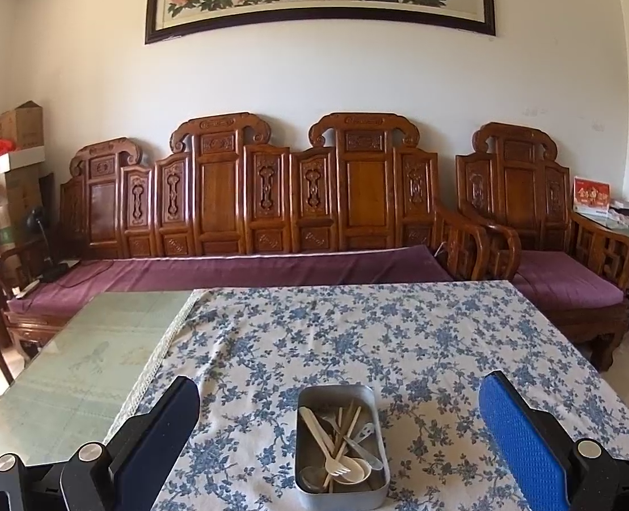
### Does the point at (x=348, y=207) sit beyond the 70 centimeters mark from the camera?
yes

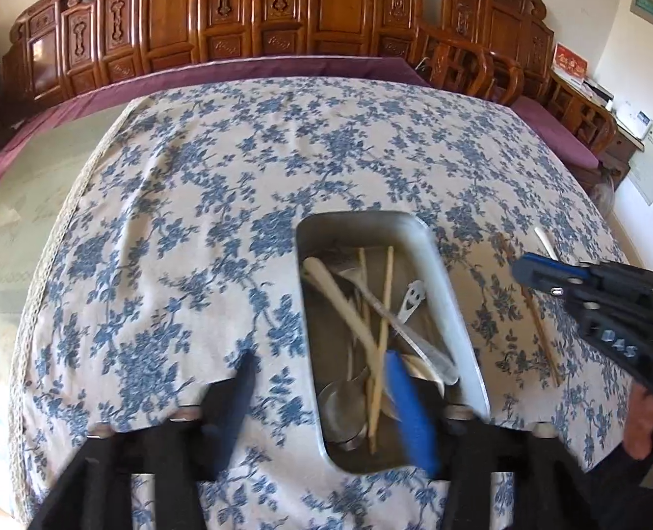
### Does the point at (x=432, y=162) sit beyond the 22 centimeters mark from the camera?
yes

